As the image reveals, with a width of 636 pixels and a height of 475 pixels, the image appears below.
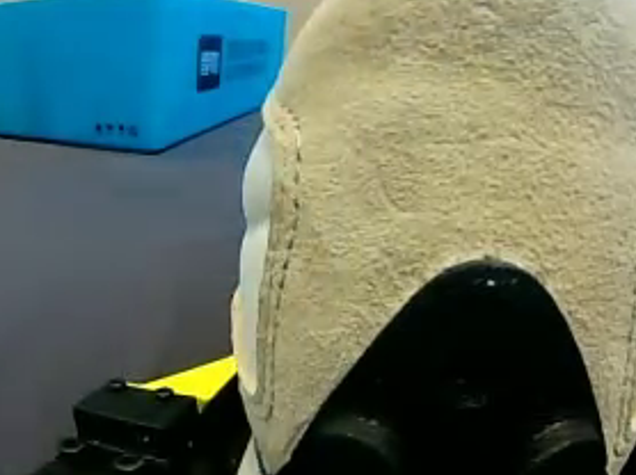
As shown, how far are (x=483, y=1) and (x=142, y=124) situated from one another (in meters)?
0.380

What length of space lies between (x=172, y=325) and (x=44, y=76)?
0.357 metres

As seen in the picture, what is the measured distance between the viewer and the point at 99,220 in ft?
0.869

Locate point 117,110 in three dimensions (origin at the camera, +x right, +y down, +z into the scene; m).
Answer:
(-0.182, -0.104, 0.394)

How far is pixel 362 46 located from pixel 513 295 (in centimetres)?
4.3

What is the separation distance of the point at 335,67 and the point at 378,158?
0.054 feet

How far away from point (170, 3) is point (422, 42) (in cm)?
37.1

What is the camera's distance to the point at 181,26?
394mm

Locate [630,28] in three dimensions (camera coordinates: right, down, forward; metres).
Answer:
(0.049, -0.033, 0.060)

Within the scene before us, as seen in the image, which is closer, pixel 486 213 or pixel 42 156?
pixel 486 213

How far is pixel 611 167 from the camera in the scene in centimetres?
6.3

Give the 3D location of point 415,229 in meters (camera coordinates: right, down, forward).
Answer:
(0.014, -0.001, 0.069)

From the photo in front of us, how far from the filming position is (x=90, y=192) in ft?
1.001

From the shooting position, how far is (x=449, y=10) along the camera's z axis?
0.064 m

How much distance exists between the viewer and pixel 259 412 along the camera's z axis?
79 mm

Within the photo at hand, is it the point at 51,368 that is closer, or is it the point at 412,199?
the point at 412,199

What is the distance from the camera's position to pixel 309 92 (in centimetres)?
7.5

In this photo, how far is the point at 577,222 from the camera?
0.064 metres

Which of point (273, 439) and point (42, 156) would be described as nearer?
point (273, 439)

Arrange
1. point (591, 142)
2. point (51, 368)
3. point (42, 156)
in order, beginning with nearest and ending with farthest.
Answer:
1. point (591, 142)
2. point (51, 368)
3. point (42, 156)

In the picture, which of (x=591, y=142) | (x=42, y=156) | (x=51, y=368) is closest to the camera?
(x=591, y=142)

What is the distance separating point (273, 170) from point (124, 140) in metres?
0.373

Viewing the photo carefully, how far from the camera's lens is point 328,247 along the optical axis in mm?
73
